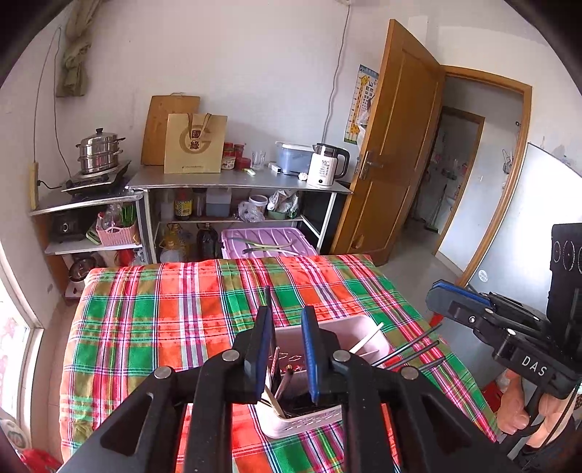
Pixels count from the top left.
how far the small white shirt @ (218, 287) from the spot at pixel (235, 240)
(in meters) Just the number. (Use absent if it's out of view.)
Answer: absent
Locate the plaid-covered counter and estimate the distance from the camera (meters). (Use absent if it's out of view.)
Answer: (152, 320), 0.34 meters
